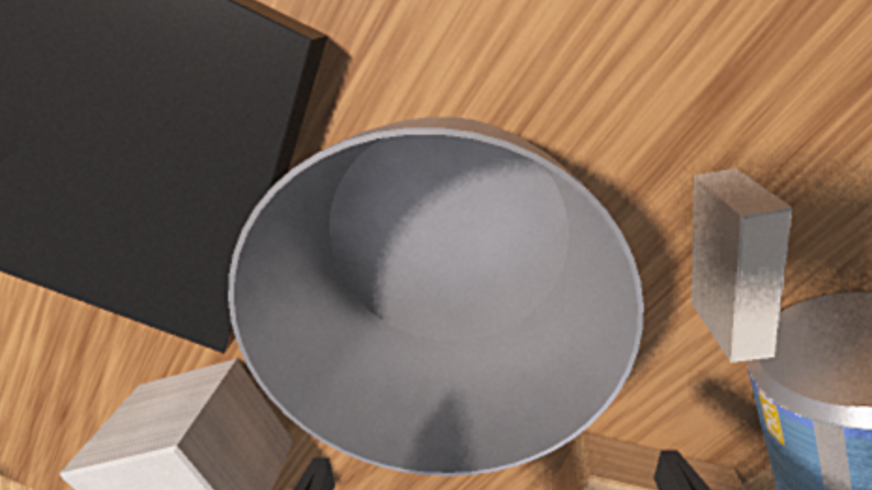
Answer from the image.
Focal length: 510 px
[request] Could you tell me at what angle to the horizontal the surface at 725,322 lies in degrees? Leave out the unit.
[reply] 89
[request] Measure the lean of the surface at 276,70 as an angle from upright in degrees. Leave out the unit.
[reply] 90
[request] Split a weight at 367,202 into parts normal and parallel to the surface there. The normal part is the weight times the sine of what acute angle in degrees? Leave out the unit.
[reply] 90
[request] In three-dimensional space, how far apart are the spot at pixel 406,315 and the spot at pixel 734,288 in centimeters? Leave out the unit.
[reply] 12.1
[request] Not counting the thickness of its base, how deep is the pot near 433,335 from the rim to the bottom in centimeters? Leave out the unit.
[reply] 6.1
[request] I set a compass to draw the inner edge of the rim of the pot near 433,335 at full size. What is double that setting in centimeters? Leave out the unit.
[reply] 11.2
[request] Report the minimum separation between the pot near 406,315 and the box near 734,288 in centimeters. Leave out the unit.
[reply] 3.7
